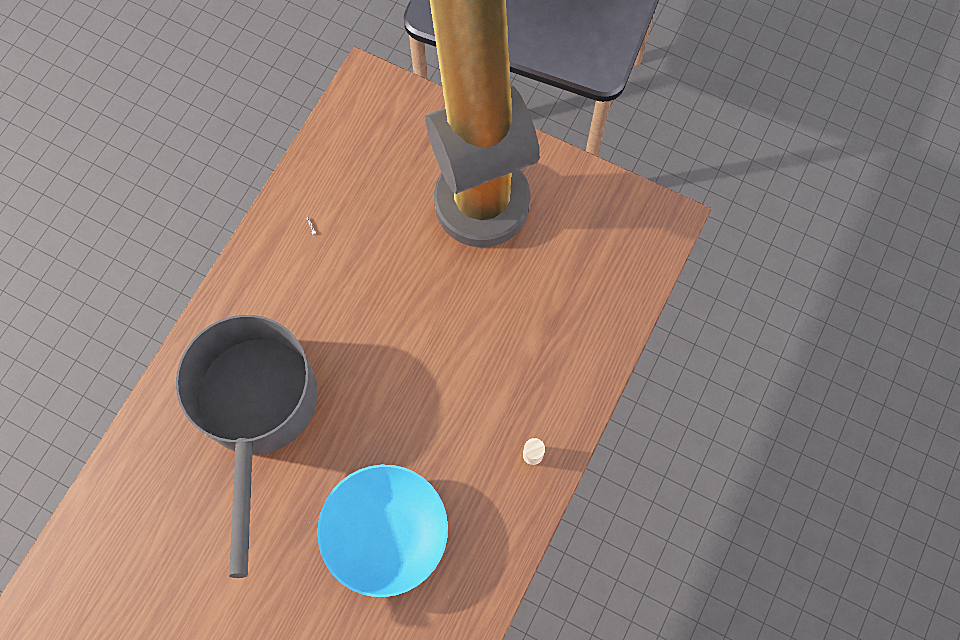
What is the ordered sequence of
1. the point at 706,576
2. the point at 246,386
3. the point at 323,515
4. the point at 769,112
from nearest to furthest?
the point at 323,515 < the point at 246,386 < the point at 706,576 < the point at 769,112

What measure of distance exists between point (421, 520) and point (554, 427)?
8.59 inches

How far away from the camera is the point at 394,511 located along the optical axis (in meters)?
1.32

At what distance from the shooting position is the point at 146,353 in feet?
7.07

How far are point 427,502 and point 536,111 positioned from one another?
127.7 centimetres

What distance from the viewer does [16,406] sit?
2117mm

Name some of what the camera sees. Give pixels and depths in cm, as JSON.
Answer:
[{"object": "pot", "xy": [246, 400], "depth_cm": 136.8}]

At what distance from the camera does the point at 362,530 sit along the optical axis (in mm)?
1313

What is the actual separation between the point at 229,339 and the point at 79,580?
36.5 centimetres

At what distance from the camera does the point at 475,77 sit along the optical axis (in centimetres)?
111.1

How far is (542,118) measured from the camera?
91.82 inches

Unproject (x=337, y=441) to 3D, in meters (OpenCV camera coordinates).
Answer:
(-0.193, 0.165, 1.354)

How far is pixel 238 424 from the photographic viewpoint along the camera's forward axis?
1.36 m

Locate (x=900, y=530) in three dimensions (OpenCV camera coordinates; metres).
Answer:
(0.855, 0.428, 2.032)

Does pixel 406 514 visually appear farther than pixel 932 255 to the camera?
No

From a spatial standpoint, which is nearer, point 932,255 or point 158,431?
point 158,431

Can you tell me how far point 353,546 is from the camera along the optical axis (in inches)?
51.40

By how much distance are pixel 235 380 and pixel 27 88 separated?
137.8cm
